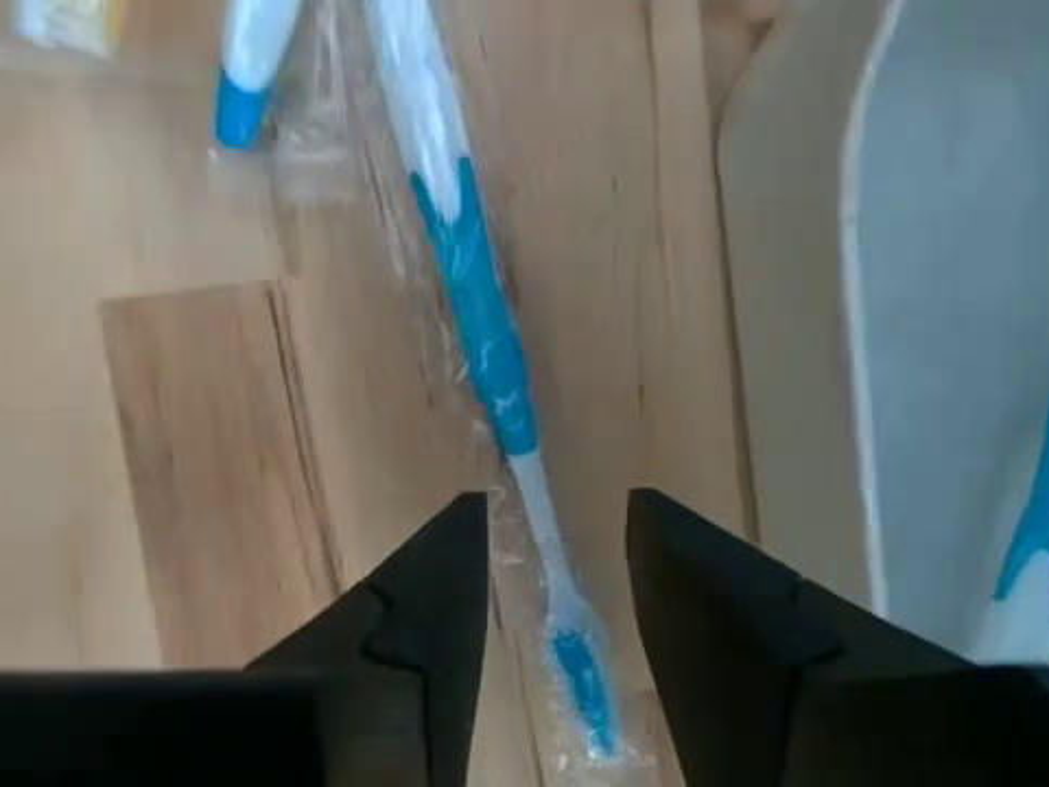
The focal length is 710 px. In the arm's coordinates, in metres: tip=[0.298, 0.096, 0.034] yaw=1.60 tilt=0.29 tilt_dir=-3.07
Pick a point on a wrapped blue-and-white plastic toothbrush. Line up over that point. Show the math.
Wrapped blue-and-white plastic toothbrush: at (486, 348)
Spot straight below the gripper: (554, 467)
Gap right in the image ≈ -0.013 m
Gap up in the image ≈ 0.025 m
Image right, in the arm's axes = (cos(yaw), sin(yaw)) = (cos(1.60), sin(1.60)) = (-0.029, 1.000)
Image up, in the arm's axes = (-sin(yaw), cos(yaw)) = (-1.000, -0.029)
Move = gap right × image right + gap up × image up = -0.013 × (-0.029, 1.000) + 0.025 × (-1.000, -0.029) = (-0.025, -0.014) m
Goal = tip + move = (0.298, 0.096) + (-0.025, -0.014) = (0.273, 0.082) m
Length of the move = √((-0.025)² + (-0.014)²) = 0.029 m
Lined up to begin with (within 0.02 m)? 0.029 ≥ 0.02, so no
